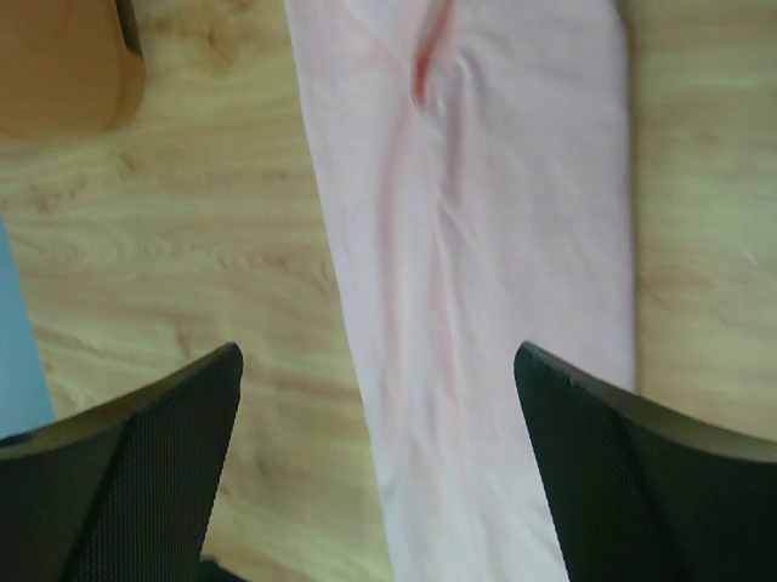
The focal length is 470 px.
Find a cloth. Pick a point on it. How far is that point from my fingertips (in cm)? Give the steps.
Where the fingertips would meet: pixel (379, 353), depth ≈ 14.9 cm
Cloth: pixel (468, 120), depth ≈ 27.6 cm
Ahead = object depth - fingertip depth = 27.6 - 14.9 = 12.7 cm
Right of the fingertips ≈ 5.1 cm
Down from the fingertips ≈ -12.0 cm
Total distance = sqrt(ahead^2 + right^2 + down^2) = sqrt(12.7^2 + 5.1^2 + (-12.0)^2) = 18.2 cm
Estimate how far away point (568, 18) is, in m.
0.238
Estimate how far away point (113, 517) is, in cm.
7.7
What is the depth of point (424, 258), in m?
0.314
